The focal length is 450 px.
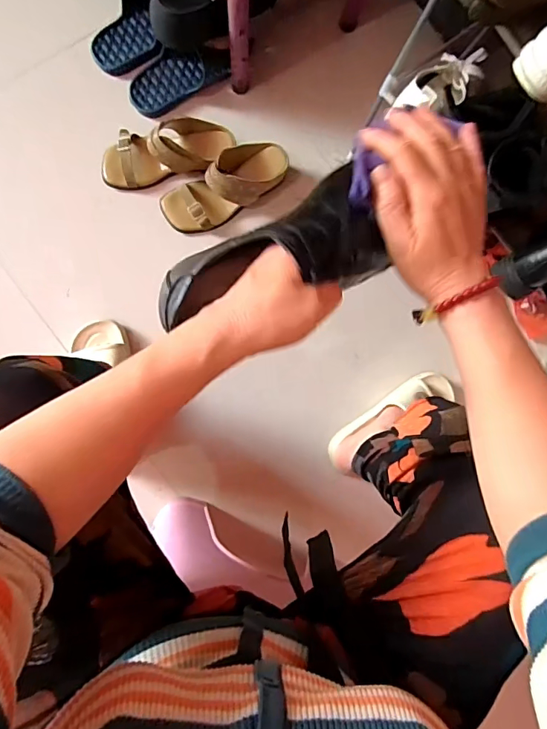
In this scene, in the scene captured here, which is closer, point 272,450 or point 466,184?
point 466,184

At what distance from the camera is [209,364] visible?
292 millimetres

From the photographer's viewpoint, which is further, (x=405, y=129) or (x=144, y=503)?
(x=144, y=503)

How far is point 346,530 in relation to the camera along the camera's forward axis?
0.79 metres

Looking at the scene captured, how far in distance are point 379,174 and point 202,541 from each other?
54.2cm

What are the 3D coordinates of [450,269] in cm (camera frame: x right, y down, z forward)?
(13.4, -7.2, 33.6)

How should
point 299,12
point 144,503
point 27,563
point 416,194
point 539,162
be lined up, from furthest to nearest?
point 299,12 → point 144,503 → point 539,162 → point 416,194 → point 27,563

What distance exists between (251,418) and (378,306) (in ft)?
1.02

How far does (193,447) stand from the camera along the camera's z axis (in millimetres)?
809

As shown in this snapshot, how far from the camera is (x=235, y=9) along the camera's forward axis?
670 mm

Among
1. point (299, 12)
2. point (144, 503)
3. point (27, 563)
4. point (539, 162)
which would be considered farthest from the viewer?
point (299, 12)

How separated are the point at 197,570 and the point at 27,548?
370 mm

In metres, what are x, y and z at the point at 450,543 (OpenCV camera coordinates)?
(0.152, 0.154, 0.381)

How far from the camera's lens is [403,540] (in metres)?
0.42

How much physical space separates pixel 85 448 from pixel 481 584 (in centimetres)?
32.2

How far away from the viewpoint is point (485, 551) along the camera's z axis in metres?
0.36

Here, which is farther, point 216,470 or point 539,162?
point 216,470

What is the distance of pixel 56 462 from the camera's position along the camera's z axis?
0.26 metres

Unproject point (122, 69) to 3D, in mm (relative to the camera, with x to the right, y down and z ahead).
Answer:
(-278, -544, 819)

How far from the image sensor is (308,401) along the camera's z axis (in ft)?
2.75

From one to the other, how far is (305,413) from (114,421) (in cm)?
58.9

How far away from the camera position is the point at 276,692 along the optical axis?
0.26m

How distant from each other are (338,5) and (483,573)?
1.01 meters
